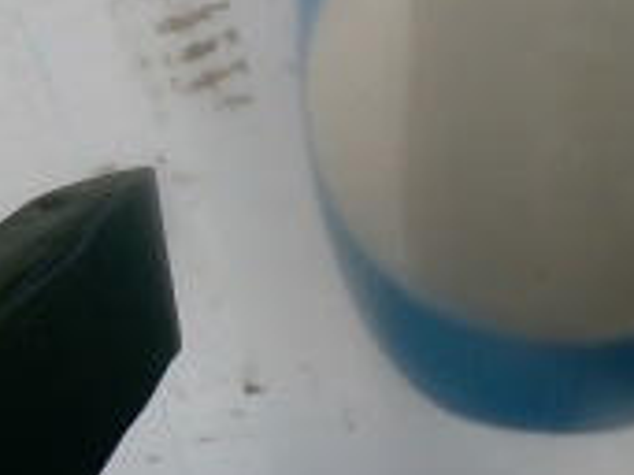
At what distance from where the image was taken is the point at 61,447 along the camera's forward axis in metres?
0.081

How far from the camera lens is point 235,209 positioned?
0.318 metres

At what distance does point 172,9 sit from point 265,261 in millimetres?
99

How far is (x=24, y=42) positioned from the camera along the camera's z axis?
1.041 feet

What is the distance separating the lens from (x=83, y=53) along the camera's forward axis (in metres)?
0.313

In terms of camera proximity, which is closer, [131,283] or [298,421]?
[131,283]

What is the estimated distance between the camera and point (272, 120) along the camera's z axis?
0.991ft

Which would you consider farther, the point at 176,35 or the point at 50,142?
the point at 50,142

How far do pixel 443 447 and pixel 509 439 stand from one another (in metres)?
0.027

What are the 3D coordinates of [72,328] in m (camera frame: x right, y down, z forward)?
(-0.022, 0.008, 0.081)

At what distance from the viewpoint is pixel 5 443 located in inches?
2.88

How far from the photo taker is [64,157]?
0.329m

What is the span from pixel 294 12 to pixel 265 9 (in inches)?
0.42

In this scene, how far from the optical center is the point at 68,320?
0.265 ft

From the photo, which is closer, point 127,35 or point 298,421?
point 127,35

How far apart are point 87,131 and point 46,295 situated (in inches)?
10.11

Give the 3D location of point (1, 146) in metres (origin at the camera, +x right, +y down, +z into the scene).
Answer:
(-0.117, -0.036, 0.334)
